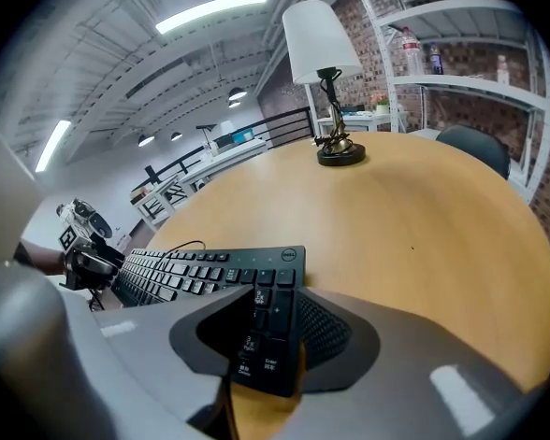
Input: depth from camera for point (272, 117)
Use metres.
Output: 2.392
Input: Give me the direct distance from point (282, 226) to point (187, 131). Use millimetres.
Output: 7143
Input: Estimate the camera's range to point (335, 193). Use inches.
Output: 9.2
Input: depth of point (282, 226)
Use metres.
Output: 0.215
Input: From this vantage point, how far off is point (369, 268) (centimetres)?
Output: 12.1
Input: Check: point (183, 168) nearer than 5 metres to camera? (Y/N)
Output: Y
